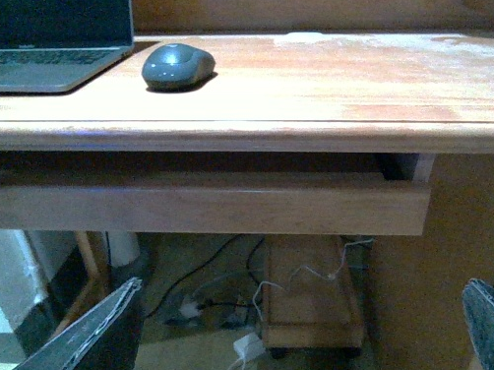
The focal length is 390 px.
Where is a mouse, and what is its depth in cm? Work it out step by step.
Position in the image: (175, 68)
Edges: (178, 43), (178, 91)
Size in pixels = 91 - 43 = 48 px
Actual size: about 4.8 cm
Depth = focal length * actual size / size in pixels = 390 * 4.8 / 48 = 39.0 cm
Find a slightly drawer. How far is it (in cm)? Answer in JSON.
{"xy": [173, 192], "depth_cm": 34.8}
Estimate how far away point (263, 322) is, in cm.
106.9
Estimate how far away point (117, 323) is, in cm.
8.4
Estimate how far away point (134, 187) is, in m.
0.35
